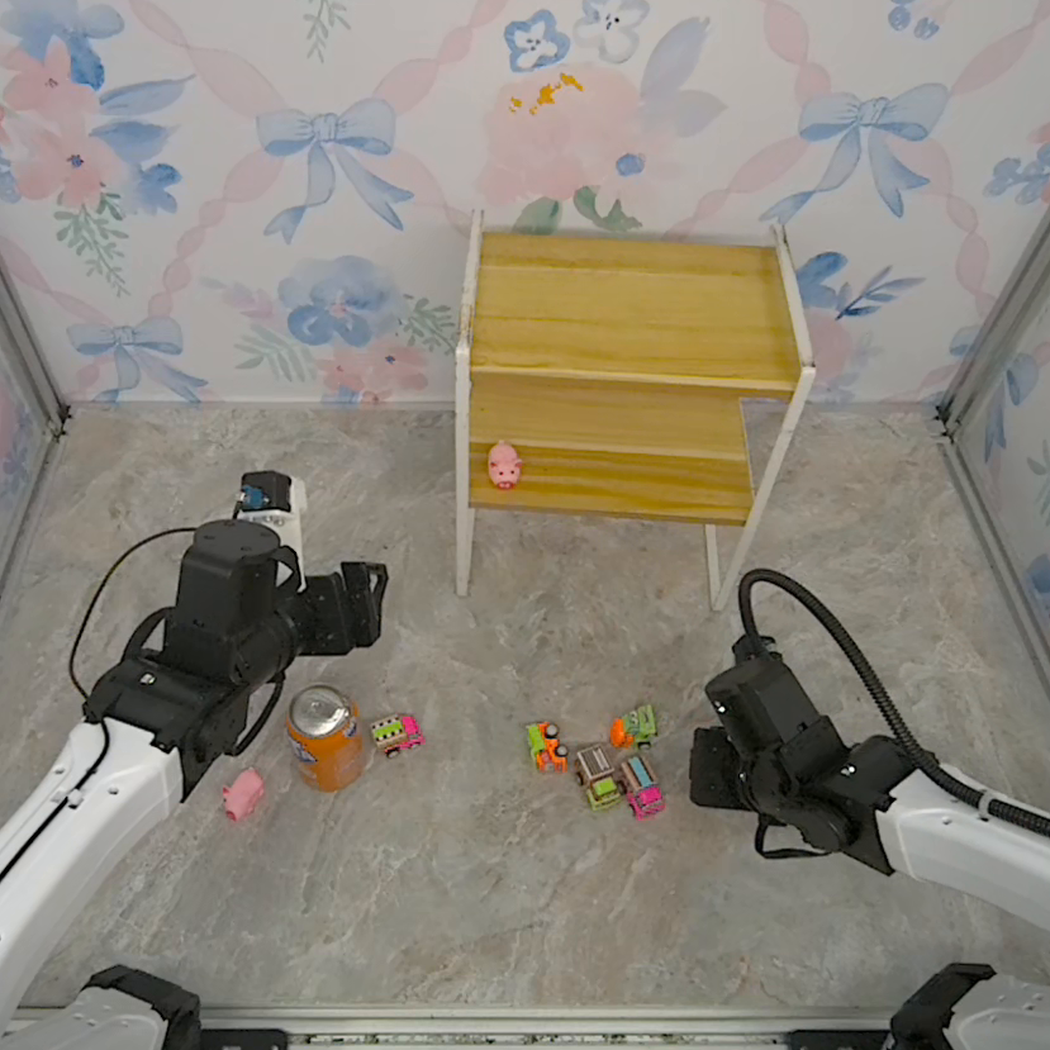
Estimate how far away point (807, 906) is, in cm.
85.0
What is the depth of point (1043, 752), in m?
0.943
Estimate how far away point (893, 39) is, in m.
0.903
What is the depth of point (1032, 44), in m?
0.910
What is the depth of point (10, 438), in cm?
118.1
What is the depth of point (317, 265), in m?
1.099
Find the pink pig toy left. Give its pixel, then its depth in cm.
(247, 789), 90.1 cm
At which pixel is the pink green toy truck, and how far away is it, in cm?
(394, 733), 91.7 cm
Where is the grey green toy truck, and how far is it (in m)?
(600, 778), 0.888 m
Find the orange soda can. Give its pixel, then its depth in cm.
(323, 736), 83.6 cm
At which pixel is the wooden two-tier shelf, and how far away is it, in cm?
(660, 379), 79.7 cm
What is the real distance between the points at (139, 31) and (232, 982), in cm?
87.0
